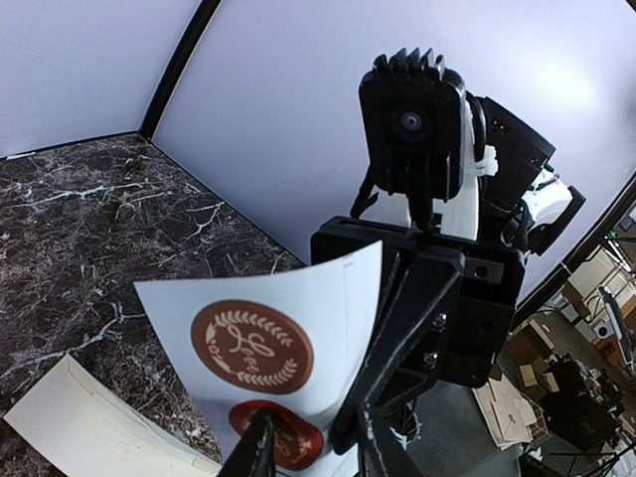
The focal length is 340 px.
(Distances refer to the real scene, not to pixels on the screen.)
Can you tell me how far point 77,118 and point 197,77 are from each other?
0.307 meters

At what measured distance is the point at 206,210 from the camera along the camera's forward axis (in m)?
0.674

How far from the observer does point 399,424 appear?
1.669ft

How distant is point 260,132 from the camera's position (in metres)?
0.735

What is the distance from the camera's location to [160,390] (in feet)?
1.125

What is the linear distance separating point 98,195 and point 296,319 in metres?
0.574

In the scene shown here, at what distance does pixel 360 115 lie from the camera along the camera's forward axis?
661 mm

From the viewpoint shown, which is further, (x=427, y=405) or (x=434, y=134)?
(x=427, y=405)

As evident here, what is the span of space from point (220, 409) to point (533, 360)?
12.716 feet

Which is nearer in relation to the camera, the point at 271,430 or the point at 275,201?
the point at 271,430

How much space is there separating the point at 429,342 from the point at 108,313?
39.2 cm

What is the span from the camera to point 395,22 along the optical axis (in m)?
0.572

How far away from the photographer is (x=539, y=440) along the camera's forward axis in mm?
2015

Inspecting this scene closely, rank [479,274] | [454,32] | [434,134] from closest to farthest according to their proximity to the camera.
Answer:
[434,134], [479,274], [454,32]

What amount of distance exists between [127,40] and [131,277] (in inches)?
19.10

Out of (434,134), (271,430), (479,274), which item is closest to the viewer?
(271,430)

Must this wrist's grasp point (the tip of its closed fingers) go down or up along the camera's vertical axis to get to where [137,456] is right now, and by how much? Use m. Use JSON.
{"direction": "down", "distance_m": 0.164}

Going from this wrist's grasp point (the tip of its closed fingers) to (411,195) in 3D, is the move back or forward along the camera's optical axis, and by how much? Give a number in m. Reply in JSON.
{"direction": "forward", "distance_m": 0.033}

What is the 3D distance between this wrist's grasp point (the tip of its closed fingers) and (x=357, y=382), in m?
0.017

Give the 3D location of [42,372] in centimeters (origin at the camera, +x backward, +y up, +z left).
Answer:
(-26.4, -14.0, 28.3)

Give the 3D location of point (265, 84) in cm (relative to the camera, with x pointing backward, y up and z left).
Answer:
(-69.4, 34.0, 9.6)

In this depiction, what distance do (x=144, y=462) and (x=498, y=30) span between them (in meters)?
0.870

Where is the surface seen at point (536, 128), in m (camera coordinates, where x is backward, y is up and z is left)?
(-0.556, 0.223, -0.455)

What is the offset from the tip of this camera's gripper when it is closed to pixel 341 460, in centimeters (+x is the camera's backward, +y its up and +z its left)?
(-1.1, -2.4, -0.9)

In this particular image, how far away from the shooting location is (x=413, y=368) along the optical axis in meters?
0.136

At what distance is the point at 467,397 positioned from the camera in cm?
67.4

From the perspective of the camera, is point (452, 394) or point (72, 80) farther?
point (452, 394)
